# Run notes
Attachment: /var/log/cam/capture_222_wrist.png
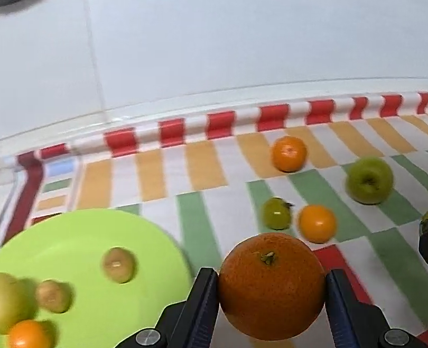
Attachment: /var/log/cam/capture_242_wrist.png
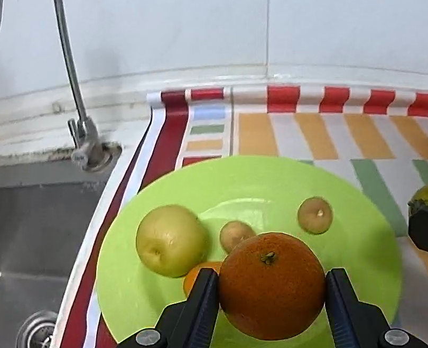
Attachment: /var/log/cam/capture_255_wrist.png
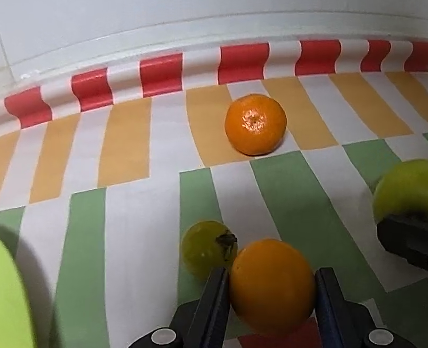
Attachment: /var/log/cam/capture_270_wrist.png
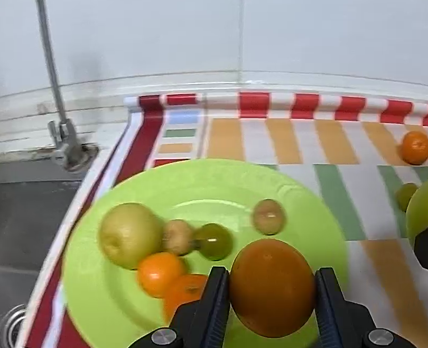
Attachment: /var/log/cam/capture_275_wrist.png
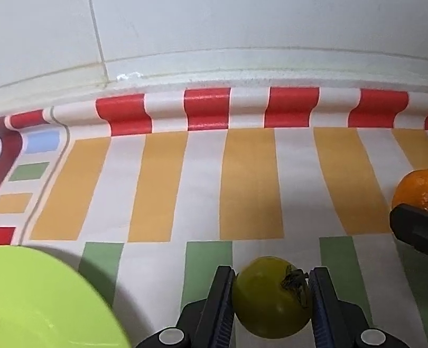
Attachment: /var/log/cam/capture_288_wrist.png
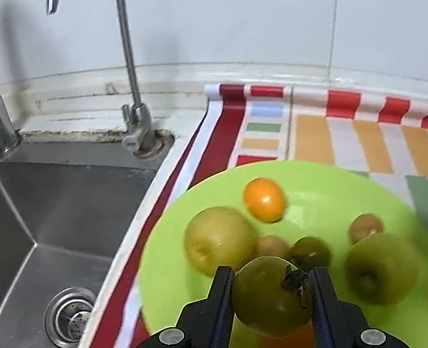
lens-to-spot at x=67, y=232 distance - 50.3 cm
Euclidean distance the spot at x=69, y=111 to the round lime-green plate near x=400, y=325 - 52.1 cm
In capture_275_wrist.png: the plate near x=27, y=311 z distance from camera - 15.2 cm
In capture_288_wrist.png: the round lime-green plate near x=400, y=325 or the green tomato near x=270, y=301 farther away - The round lime-green plate
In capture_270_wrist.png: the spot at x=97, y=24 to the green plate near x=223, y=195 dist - 29.6 cm
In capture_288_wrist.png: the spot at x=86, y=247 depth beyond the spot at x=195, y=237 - 30.4 cm
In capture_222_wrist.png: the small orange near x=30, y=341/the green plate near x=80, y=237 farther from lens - The green plate
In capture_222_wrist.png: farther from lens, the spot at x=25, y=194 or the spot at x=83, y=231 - The spot at x=25, y=194
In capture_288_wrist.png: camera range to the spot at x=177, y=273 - 22.1 cm
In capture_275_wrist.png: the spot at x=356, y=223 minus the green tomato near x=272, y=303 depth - 9.4 cm
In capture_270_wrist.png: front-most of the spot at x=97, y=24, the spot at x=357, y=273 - The spot at x=357, y=273
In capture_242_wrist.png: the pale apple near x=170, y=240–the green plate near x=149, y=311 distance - 5.0 cm
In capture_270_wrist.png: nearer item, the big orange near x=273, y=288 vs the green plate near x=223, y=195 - The big orange
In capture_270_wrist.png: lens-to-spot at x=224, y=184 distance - 30.9 cm
